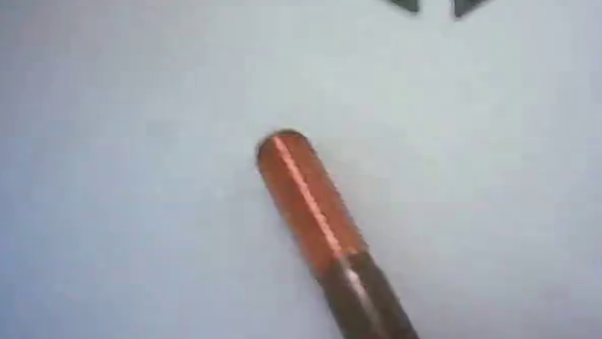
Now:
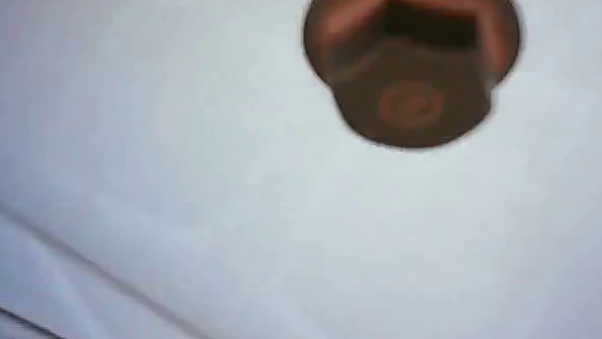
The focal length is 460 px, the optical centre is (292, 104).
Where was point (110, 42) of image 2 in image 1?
out of view
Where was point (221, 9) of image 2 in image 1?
out of view
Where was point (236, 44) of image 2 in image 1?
out of view
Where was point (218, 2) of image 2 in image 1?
out of view
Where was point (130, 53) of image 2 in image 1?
out of view
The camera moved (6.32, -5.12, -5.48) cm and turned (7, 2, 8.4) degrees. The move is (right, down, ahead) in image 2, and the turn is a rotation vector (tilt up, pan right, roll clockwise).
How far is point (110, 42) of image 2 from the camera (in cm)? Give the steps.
In image 1: out of view, so can't triangulate
Depth by eye ≈ 21.6 cm
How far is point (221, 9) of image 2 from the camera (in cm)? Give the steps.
In image 1: out of view, so can't triangulate
Depth by eye ≈ 21.7 cm
